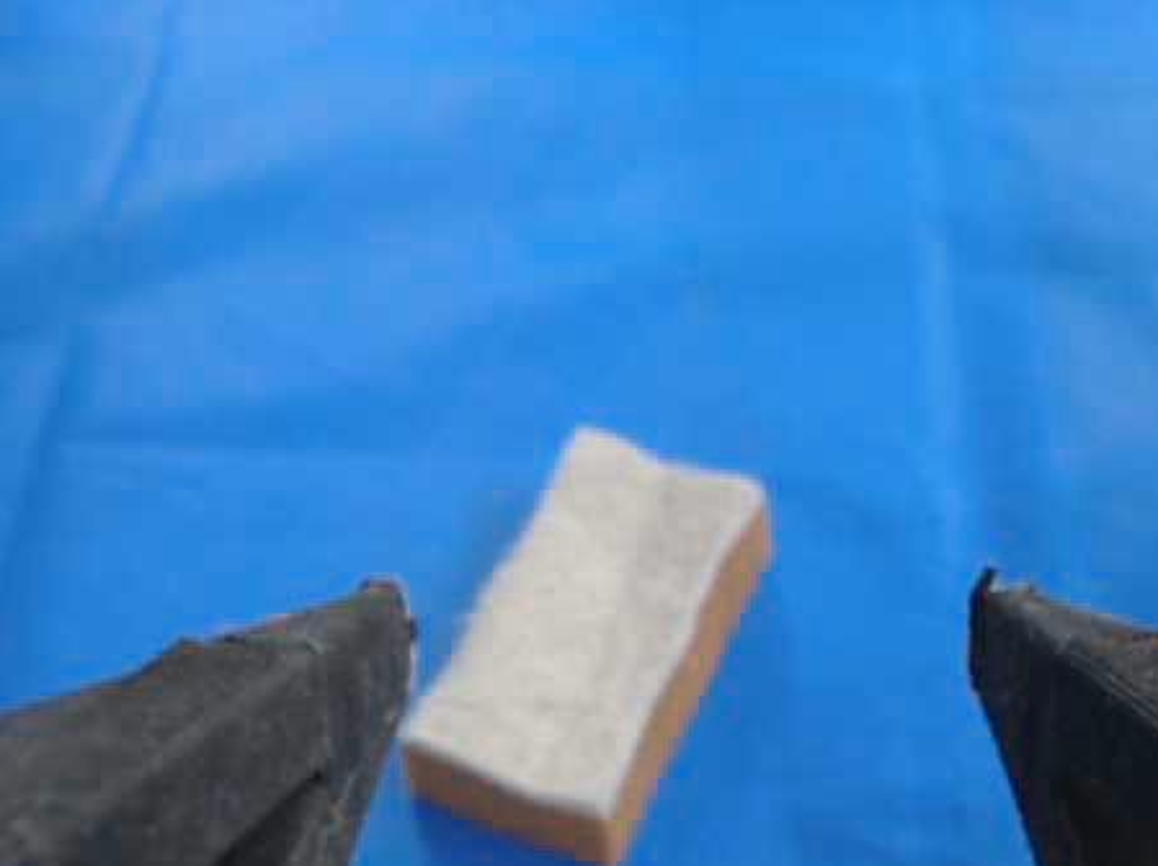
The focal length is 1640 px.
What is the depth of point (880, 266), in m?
0.525
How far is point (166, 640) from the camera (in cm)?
43.7
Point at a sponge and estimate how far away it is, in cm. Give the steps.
Location: (589, 640)
Opposite edges: (496, 830), (675, 464)
Size in pixels = sqrt((675 - 496)**2 + (830 - 464)**2) = 407 px
Actual size ~ 10.8 cm
Depth = focal length * actual size / size in pixels = 1640 * 10.8 / 407 = 43.5 cm
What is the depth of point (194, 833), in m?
0.113
